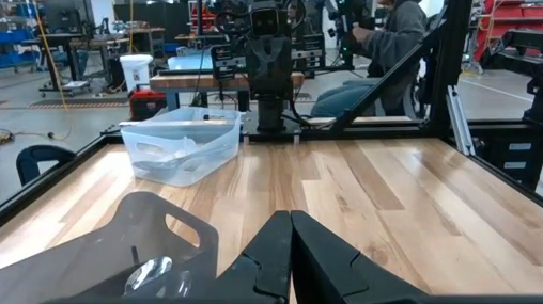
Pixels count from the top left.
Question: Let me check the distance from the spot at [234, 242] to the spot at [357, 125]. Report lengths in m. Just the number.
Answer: 0.479

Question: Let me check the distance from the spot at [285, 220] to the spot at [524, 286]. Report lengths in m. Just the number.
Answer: 0.354

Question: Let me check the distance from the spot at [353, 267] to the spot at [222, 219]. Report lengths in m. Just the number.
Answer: 0.405

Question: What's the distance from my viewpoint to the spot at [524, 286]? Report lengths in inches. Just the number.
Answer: 13.1

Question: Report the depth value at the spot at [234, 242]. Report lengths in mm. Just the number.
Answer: 408

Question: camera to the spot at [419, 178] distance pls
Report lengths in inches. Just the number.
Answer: 22.3

